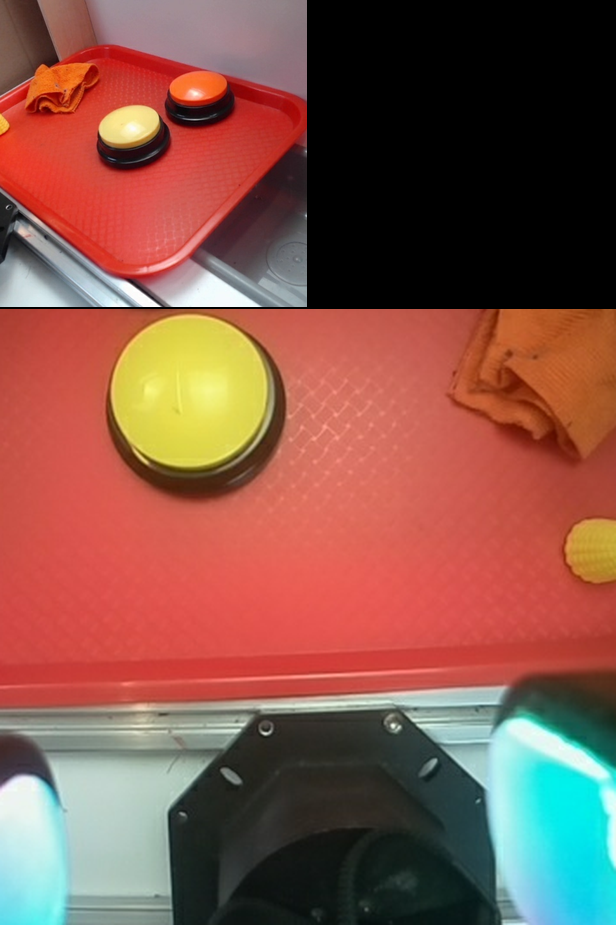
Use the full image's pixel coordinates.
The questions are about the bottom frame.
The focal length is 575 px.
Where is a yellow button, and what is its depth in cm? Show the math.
Location: (189, 395)
Opposite edges: (194, 315), (194, 490)
Apparent size = 490 - 315 = 175 px
True size ~ 7.9 cm
Depth = focal length * true size / apparent size = 575 * 7.9 / 175 = 26.0 cm
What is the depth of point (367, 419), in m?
0.292
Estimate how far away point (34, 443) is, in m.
0.286
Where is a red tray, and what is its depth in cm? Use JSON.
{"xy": [327, 643], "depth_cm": 28.7}
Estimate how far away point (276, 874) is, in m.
0.197
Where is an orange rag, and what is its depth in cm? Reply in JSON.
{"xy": [563, 343], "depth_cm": 26.2}
